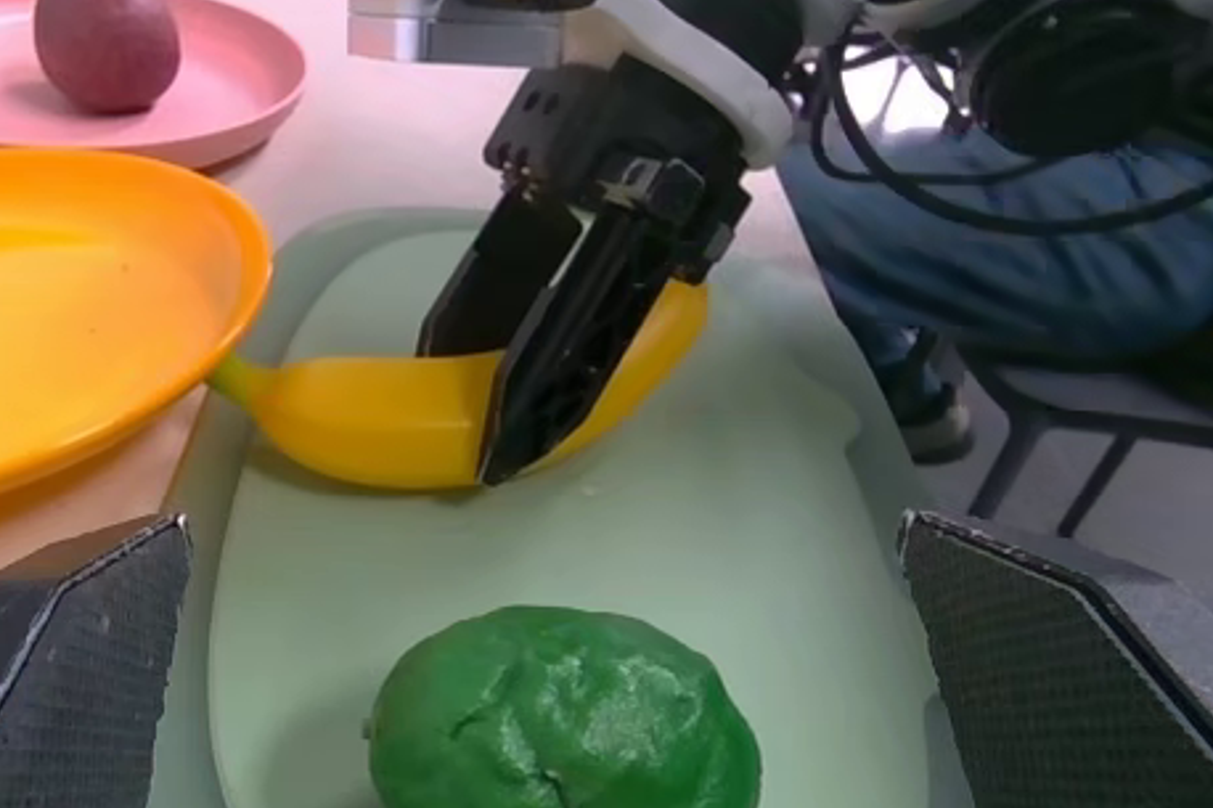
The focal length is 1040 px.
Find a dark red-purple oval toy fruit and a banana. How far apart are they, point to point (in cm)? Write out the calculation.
Dark red-purple oval toy fruit: at (109, 43), depth ≈ 42.4 cm
Banana: at (374, 425), depth ≈ 26.4 cm
Difference in the image plane ≈ 20.4 cm
Depth difference = 42.4 − 26.4 = 16.0 cm
Total distance = √(difference in the image plane² + depth difference²) = √(20.4² + 16.0²) = 25.9 cm
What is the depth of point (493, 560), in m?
0.256
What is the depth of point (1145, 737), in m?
0.067
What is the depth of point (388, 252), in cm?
37.5
